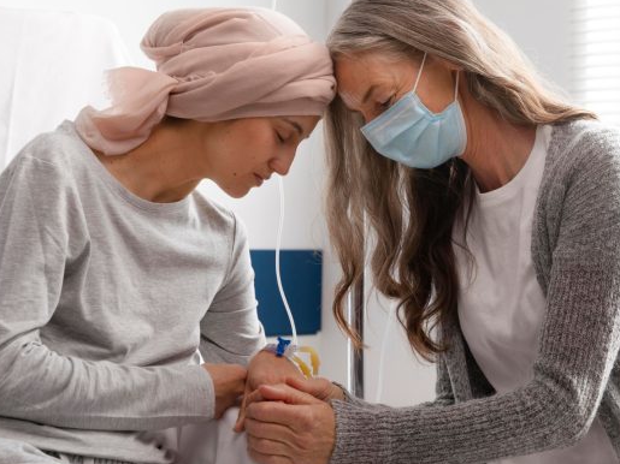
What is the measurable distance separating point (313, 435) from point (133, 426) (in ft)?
0.82

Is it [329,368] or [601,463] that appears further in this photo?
[329,368]

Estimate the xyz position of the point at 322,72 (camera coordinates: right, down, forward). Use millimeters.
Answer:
(19, -249, 1409)

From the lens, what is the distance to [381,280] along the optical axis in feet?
5.43

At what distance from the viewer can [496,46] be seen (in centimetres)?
144

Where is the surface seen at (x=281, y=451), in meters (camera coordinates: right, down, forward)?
(-0.04, 0.31, 1.27)

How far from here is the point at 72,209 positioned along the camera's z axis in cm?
126

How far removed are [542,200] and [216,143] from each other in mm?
502

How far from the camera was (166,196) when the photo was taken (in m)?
1.44

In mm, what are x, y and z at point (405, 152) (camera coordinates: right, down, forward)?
(155, -130, 1468)

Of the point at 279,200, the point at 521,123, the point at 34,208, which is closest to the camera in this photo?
the point at 34,208

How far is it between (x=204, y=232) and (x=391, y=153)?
1.10 feet

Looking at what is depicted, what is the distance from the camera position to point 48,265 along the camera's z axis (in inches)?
47.2

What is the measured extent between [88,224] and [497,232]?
2.13 feet

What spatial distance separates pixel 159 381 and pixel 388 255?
0.55 metres

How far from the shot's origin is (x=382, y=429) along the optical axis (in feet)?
4.19

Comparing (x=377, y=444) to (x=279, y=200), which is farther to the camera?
(x=279, y=200)

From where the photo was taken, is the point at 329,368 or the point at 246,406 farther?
the point at 329,368

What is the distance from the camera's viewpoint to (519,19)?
256 cm

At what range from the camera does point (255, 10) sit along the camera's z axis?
55.7 inches

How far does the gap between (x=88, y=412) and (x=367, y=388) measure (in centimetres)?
161

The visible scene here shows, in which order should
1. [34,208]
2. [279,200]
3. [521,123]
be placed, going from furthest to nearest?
1. [279,200]
2. [521,123]
3. [34,208]

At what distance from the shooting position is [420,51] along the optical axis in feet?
4.65
